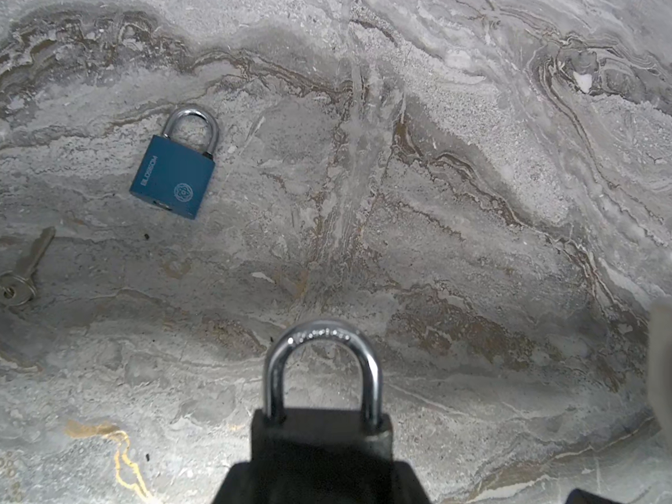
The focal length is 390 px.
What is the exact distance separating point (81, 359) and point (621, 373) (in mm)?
391

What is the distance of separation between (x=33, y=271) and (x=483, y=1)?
1.230ft

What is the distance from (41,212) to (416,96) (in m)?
0.255

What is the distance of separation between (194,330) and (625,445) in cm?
34.0

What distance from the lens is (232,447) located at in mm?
220

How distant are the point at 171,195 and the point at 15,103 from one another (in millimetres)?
97

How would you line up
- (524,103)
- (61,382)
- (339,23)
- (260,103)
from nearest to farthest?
(61,382)
(260,103)
(339,23)
(524,103)

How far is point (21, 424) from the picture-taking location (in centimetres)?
19.1

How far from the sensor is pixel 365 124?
282 millimetres

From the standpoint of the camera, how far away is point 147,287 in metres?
0.220

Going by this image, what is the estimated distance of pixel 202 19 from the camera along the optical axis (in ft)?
0.838

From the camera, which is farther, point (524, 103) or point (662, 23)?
point (662, 23)

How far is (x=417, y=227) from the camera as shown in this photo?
0.282 meters

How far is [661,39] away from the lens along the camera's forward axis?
15.87 inches

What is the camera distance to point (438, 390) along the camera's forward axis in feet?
0.878

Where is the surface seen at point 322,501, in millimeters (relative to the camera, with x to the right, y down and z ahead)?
(-3, 48, 77)

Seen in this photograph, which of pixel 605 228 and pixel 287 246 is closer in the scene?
pixel 287 246

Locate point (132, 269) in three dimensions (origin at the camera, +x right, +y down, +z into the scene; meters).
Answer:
(-0.117, 0.009, 0.219)

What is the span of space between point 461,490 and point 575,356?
13.6 centimetres

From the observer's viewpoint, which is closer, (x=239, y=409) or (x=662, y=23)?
(x=239, y=409)

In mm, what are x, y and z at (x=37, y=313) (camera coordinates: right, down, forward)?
(-159, 31, 201)

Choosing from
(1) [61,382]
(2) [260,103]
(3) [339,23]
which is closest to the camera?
(1) [61,382]

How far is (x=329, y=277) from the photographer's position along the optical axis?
0.256 m
